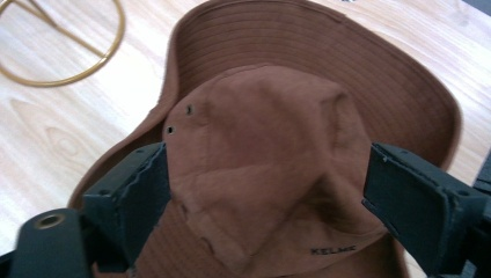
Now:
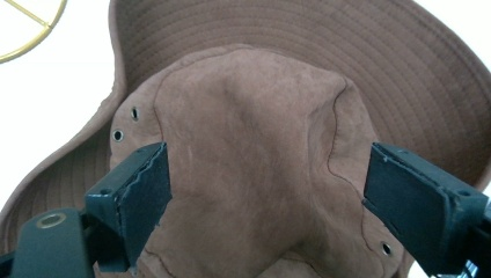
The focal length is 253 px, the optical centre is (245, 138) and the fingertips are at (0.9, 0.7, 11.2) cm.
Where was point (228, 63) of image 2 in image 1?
[260, 73]
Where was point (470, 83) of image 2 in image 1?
[433, 96]
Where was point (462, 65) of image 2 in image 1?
[425, 83]
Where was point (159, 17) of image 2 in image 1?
[198, 49]
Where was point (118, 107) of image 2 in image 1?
[172, 108]
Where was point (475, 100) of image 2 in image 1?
[438, 107]
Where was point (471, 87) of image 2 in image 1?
[434, 98]
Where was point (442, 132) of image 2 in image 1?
[418, 133]
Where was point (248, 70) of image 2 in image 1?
[275, 76]
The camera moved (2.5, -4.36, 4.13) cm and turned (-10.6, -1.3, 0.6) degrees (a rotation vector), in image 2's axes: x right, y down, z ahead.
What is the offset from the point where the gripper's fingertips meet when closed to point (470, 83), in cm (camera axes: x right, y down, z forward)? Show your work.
Match in image 1: (433, 96)
Lens distortion: small
Corrected for the turn = (433, 96) rotated by (10.6, 1.3, -0.6) degrees = (451, 42)
Disparity in y = 42 - 83 = -41 px
Pixels from centre = 42 - 138 = -96 px
Depth = (focal length * move down - pixels from centre * move ahead) / disparity = (253 * (-4.36) - (-96) * 4.13) / (-41) = (-1103.08 - (-396.48)) / (-41) = -706.6 / (-41) = 17.2 cm
Right of the camera ~ 15.5 cm
Down from the camera ~ -3.8 cm
From the fingertips = (right, down, depth) - fingertips = (15.5, -3.8, 17.2) - (0.9, 0.7, 11.2) = (14.6, -4.5, 6.0) cm
Would the fingertips close on that exact spot? no
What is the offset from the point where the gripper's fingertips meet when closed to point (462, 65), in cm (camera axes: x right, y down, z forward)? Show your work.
Match in image 1: (425, 83)
Lens distortion: small
Corrected for the turn = (425, 83) rotated by (10.6, 1.3, -0.6) degrees = (444, 28)
Disparity in y = 28 - 65 = -37 px
Pixels from centre = 28 - 138 = -110 px
Depth = (focal length * move down - pixels from centre * move ahead) / disparity = (253 * (-4.36) - (-110) * 4.13) / (-37) = (-1103.08 - (-454.3)) / (-37) = -648.78 / (-37) = 17.5 cm
Right of the camera ~ 15.2 cm
Down from the camera ~ -5.1 cm
From the fingertips = (right, down, depth) - fingertips = (15.2, -5.1, 17.5) - (0.9, 0.7, 11.2) = (14.3, -5.8, 6.3) cm
Would the fingertips close on that exact spot? no
